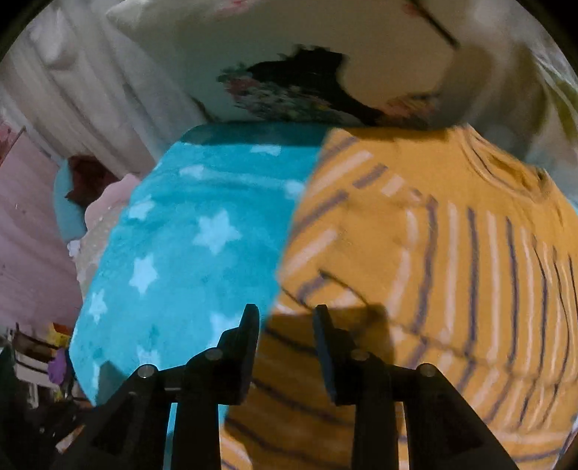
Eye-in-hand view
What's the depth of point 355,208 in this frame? Roughly 18.9 cm
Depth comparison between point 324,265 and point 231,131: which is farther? Point 231,131
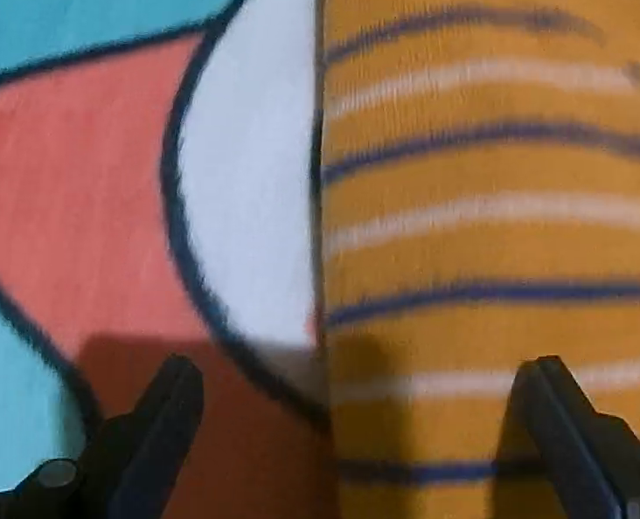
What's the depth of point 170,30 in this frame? Roughly 19.6 cm
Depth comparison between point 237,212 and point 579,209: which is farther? Point 237,212
